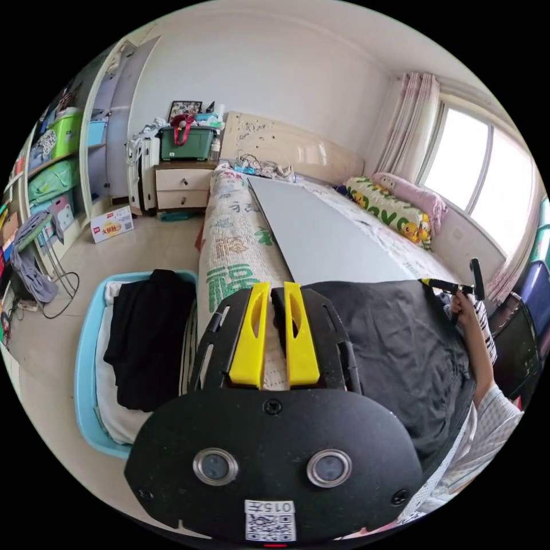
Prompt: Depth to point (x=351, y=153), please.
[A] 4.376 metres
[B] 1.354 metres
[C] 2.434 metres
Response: [C]

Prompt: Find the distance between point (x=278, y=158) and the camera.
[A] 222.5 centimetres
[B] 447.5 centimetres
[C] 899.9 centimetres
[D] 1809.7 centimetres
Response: [A]

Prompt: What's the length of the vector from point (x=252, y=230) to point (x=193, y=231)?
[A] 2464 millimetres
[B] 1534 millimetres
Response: [B]

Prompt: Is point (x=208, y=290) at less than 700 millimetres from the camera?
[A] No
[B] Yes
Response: [B]

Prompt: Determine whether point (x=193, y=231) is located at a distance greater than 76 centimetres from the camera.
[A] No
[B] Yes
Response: [B]

